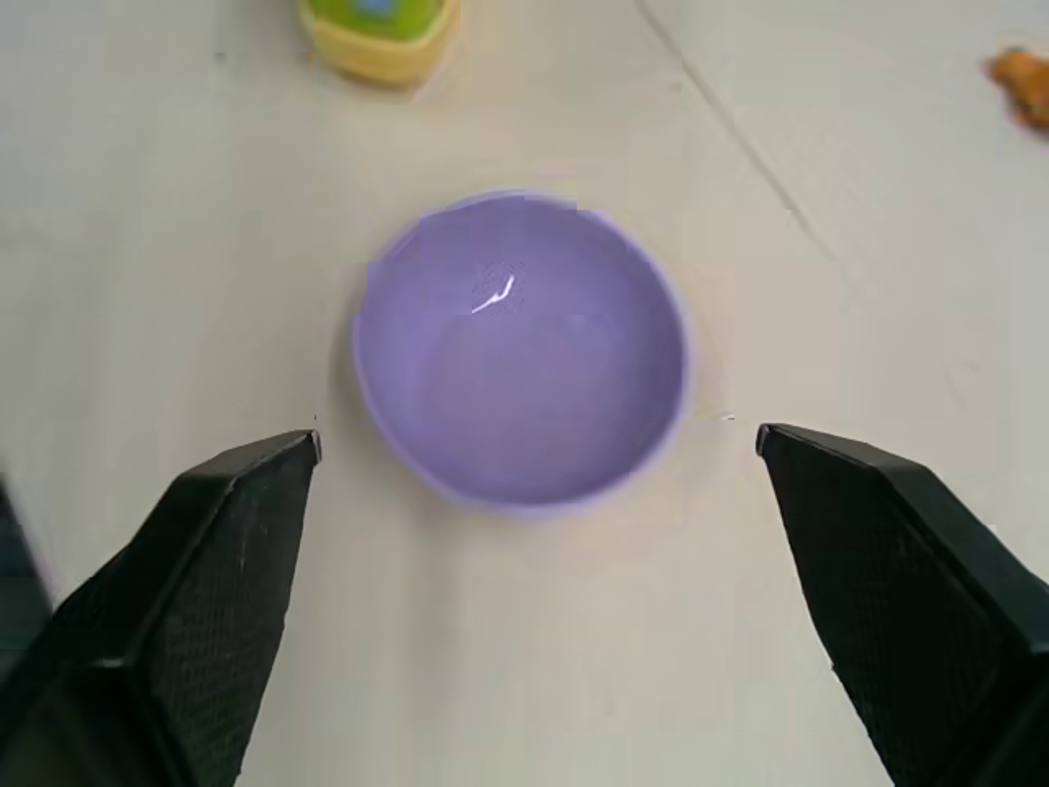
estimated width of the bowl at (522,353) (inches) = 5
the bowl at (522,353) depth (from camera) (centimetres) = 28
